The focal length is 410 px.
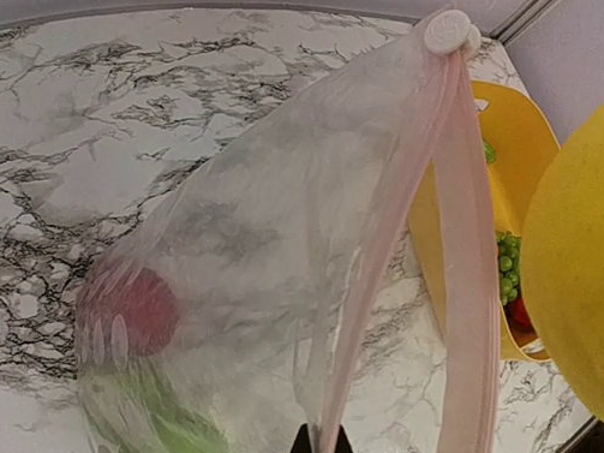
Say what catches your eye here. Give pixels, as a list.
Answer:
- zip-top bag (287, 197)

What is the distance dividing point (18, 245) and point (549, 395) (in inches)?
25.87

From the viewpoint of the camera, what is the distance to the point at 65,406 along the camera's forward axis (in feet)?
0.93

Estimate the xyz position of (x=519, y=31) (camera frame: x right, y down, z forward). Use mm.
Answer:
(438, -398, 678)

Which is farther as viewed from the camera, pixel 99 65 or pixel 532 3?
pixel 532 3

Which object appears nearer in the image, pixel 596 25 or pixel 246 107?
pixel 246 107

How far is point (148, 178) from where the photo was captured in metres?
0.38

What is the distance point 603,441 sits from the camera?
42.7 centimetres

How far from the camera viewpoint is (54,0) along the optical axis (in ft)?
1.29

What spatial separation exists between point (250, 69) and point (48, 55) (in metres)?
0.24

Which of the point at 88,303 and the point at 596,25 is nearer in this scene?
the point at 88,303

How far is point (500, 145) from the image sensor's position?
0.51 m

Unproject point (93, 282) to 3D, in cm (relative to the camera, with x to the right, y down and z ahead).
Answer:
(-18.4, 4.9, 32.4)

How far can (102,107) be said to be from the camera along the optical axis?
1.249ft

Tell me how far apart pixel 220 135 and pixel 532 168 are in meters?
0.40

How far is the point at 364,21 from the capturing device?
559mm

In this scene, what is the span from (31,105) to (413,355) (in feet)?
1.60

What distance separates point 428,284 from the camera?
433 millimetres
